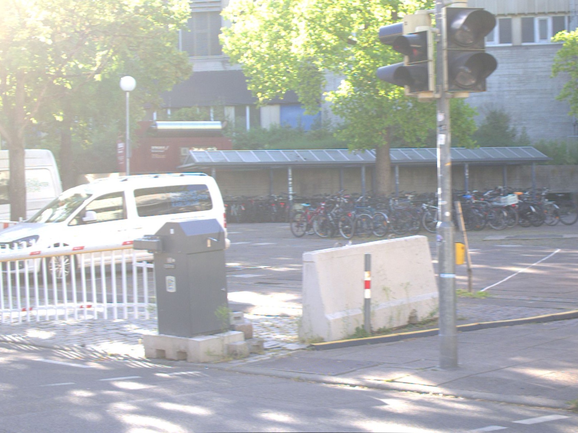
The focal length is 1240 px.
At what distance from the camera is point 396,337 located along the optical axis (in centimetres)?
1350

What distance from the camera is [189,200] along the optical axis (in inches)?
946

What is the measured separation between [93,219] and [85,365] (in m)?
10.2

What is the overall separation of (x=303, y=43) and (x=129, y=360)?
23567 millimetres

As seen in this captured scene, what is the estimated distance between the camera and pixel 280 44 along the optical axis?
1492 inches

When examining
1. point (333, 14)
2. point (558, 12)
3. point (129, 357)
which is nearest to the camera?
point (129, 357)

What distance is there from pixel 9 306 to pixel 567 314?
7.23 meters

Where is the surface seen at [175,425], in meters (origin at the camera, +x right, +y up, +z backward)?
(-0.80, -1.48, -8.82)

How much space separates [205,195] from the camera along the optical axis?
24.2 metres

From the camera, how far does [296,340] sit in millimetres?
13905

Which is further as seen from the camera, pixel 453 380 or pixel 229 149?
pixel 229 149

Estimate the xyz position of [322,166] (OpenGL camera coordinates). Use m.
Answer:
(1.39, 2.06, -50.90)

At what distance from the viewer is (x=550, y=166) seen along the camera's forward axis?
5361 centimetres

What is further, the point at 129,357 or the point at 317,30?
the point at 317,30

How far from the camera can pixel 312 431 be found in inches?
335

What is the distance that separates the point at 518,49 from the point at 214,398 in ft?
179

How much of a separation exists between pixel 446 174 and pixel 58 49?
2956 cm

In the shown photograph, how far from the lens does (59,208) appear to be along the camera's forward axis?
23.8m

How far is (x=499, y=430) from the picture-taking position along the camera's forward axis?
27.9ft

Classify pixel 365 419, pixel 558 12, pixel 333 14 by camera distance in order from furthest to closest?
pixel 558 12 > pixel 333 14 > pixel 365 419

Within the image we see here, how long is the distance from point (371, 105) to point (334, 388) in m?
25.8

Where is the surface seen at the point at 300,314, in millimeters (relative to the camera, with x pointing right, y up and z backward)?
(147, -1284, -16368)

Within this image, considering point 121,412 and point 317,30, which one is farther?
point 317,30
